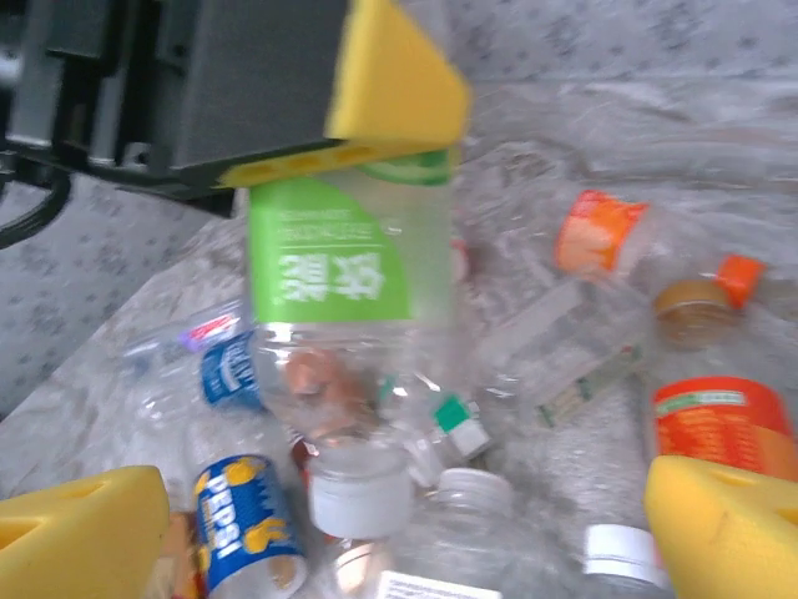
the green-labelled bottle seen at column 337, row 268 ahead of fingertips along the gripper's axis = 4.8 cm
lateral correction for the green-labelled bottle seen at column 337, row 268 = left
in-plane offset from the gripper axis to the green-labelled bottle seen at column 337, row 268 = 1.7 cm left / 2.5 cm up
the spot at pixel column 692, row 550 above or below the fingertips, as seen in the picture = below
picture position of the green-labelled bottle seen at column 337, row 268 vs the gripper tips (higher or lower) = higher
